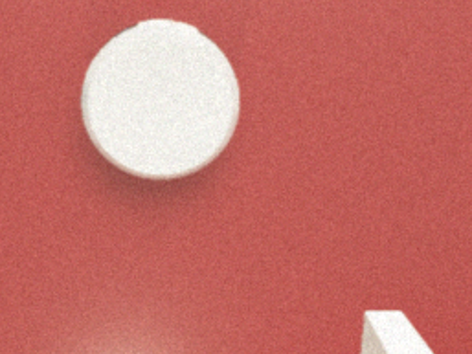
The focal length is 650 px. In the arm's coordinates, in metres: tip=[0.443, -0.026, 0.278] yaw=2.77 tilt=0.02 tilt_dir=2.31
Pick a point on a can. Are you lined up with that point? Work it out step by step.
Can: pixel (160, 99)
Going straight down, the gripper lands at: (165, 115)
Offset right in the picture ≈ -0.003 m
Offset up in the picture ≈ 0.008 m
Picture right, in the arm's axes = (cos(yaw), sin(yaw)) = (cos(2.77), sin(2.77)) = (-0.932, 0.363)
Picture up, in the arm's axes = (-sin(yaw), cos(yaw)) = (-0.363, -0.932)
Move = offset right · picture right + offset up · picture up = -0.003 · (-0.932, 0.363) + 0.008 · (-0.363, -0.932) = (0.000, -0.009) m
New position = tip + move = (0.443, -0.026) + (0.000, -0.009) = (0.443, -0.035) m
Length of the move = √(0.000² + (-0.009)²) = 0.009 m
Lined up (within 0.02 m)? 0.009 < 0.02, so yes
